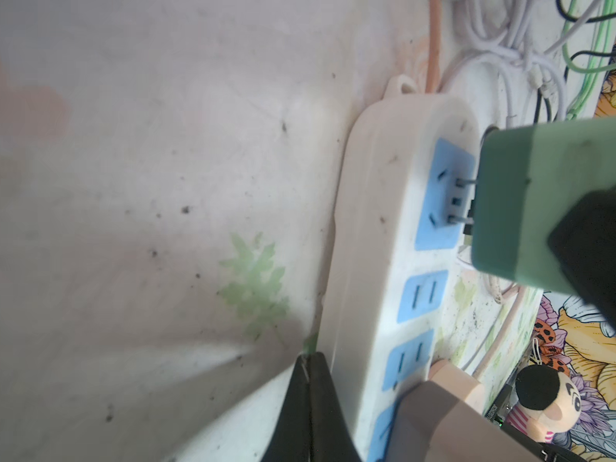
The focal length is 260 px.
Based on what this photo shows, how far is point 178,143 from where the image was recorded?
0.197 feet

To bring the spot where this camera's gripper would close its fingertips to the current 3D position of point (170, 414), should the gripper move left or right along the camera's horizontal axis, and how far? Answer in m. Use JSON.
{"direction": "left", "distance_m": 0.040}

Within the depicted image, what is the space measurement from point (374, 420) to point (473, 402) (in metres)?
0.143

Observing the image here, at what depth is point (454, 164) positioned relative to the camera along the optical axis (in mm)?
88

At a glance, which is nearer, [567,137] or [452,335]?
[567,137]

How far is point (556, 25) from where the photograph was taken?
0.212 metres

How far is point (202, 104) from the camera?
0.061 m

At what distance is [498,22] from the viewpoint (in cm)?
14.0

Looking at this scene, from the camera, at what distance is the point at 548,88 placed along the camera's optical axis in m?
0.232

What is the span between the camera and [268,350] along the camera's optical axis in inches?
3.68

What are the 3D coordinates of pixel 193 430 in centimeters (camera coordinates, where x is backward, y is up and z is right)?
(-8.2, -5.7, -3.5)

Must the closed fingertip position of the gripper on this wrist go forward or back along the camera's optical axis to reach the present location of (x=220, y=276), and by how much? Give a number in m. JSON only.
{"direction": "back", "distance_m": 0.021}

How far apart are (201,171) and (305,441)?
0.213ft

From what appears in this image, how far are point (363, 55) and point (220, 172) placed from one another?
0.205 ft

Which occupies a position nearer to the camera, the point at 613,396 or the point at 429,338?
the point at 429,338

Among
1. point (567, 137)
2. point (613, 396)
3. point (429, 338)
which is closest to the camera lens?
point (567, 137)

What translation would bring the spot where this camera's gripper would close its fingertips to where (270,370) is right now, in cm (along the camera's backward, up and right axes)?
(-0.1, 0.1, -1.4)

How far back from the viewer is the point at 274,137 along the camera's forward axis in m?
0.074

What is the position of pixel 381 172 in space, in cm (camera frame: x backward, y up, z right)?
(-8.0, 1.7, 2.3)

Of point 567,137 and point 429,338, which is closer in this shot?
point 567,137

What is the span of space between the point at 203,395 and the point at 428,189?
92 millimetres

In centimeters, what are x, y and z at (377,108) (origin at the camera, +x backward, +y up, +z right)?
(-8.5, 3.8, 2.3)

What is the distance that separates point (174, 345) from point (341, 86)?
89 mm

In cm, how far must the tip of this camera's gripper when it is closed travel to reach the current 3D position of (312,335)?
1.4

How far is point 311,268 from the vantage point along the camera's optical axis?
0.097 meters

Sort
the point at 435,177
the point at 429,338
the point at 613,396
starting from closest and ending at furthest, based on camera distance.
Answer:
the point at 435,177 < the point at 429,338 < the point at 613,396
